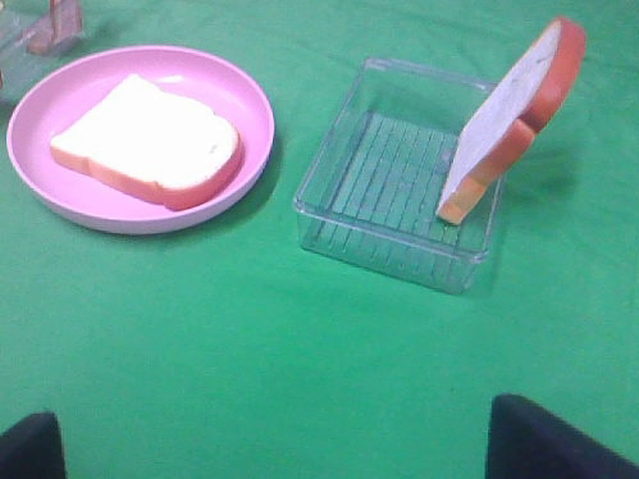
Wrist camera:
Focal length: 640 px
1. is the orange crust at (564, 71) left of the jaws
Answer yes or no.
no
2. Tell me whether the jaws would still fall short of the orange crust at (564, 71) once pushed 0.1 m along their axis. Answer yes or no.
yes
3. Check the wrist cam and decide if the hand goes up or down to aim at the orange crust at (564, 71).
up
